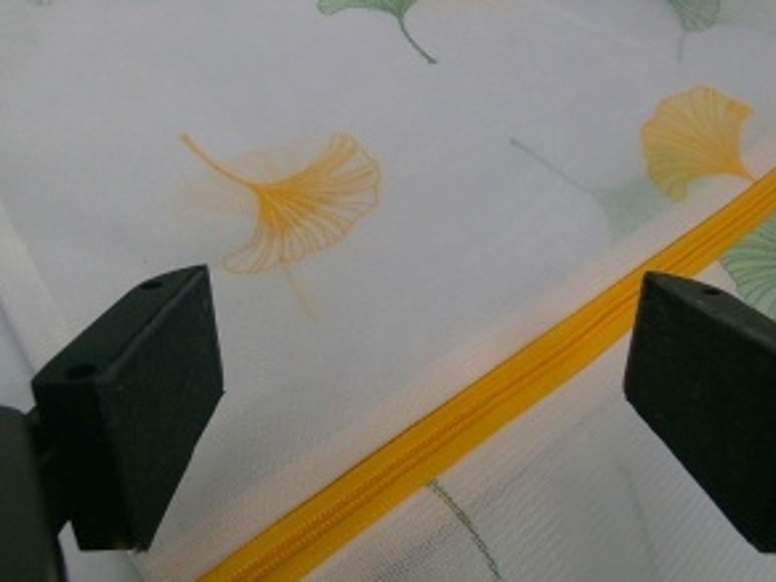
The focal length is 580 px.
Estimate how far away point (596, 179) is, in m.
0.169
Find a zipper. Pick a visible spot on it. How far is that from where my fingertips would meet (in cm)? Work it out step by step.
Where the fingertips would meet: at (437, 329), depth ≈ 11.2 cm
Zipper: at (514, 399), depth ≈ 13.4 cm
Ahead = object depth - fingertip depth = 13.4 - 11.2 = 2.2 cm
Right of the fingertips ≈ 2.0 cm
Down from the fingertips ≈ 1.7 cm
Straight-line distance = √(ahead² + right² + down²) = √(2.2² + 2.0² + 1.7²) = 3.4 cm
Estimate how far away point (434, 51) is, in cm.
19.5
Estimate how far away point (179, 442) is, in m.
0.086
